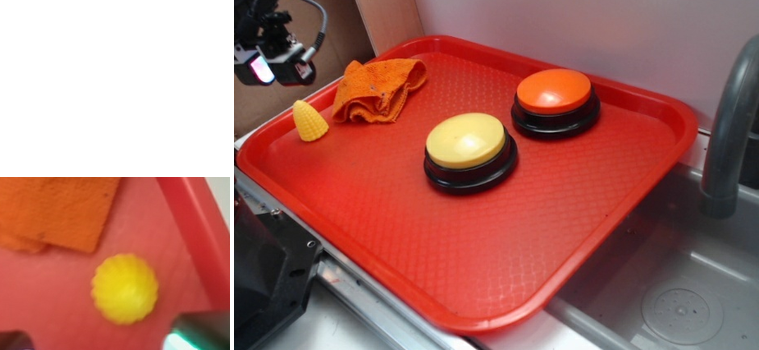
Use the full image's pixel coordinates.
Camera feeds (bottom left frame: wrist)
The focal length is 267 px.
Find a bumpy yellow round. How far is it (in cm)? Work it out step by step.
Position in the image: (125, 289)
Opposite edges: (100, 264), (149, 313)
Size in pixels = sqrt((149 - 100)^2 + (313 - 264)^2) = 69 px
True size: about 3.3 cm
Distance = focal length * true size / size in pixels = 267 * 3.3 / 69 = 12.8 cm
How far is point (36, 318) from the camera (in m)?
0.137
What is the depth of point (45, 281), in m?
0.138
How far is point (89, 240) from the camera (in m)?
0.124
